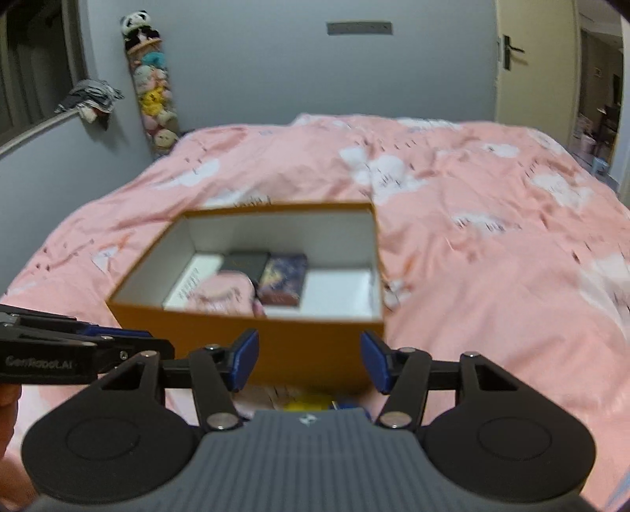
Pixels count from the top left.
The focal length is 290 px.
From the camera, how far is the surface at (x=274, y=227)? 43.2 cm
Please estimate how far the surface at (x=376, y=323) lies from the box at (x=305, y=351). 7.3 cm
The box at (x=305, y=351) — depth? 26.3 cm
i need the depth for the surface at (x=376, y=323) 23.1 cm
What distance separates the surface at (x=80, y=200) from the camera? 130.3 cm
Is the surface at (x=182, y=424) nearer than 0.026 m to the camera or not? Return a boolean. false
